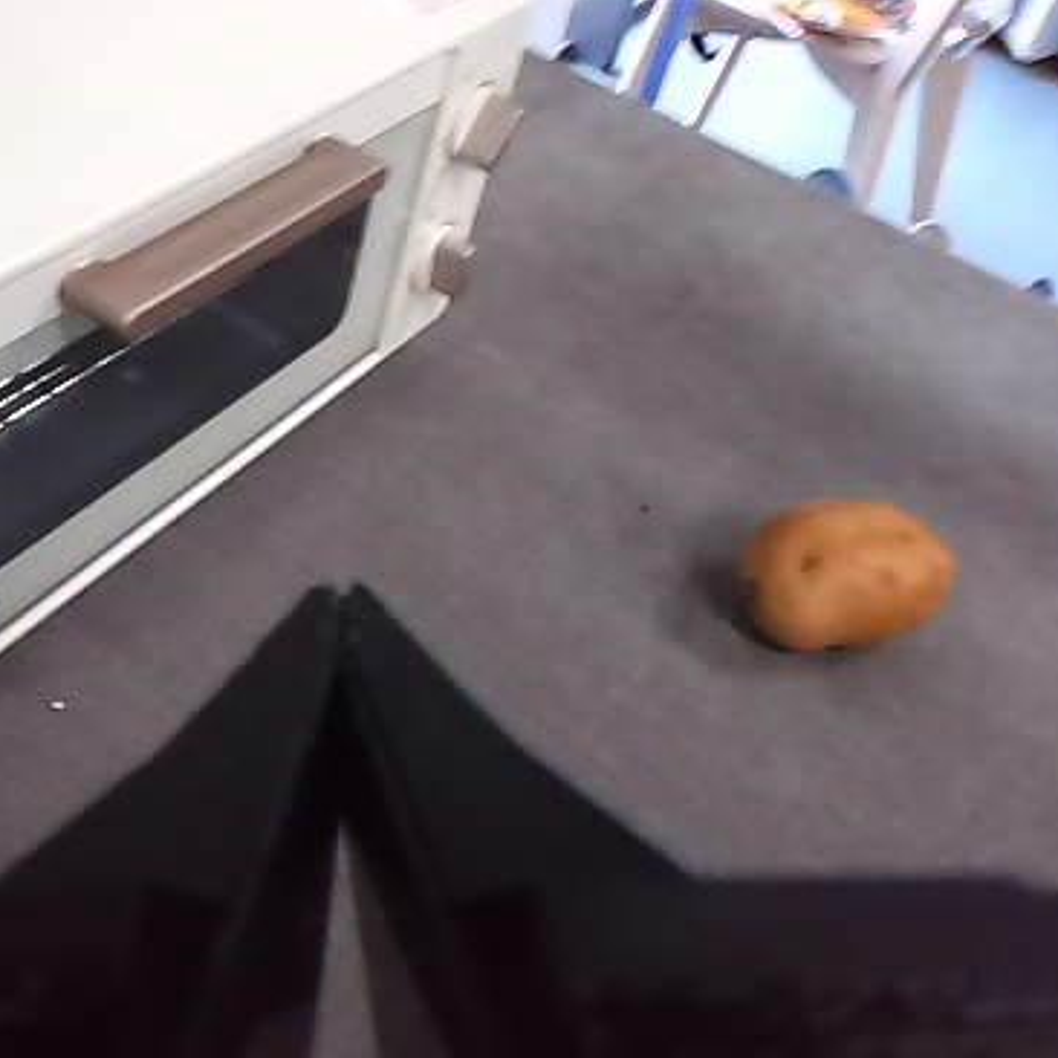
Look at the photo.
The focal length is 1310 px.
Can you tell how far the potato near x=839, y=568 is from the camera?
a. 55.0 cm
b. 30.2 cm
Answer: a. 55.0 cm
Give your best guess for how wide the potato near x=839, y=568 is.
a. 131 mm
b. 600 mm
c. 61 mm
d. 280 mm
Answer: c. 61 mm
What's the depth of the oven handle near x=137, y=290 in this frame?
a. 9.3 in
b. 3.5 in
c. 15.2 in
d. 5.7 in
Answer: c. 15.2 in
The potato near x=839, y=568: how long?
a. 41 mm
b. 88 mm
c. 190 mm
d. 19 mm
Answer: b. 88 mm
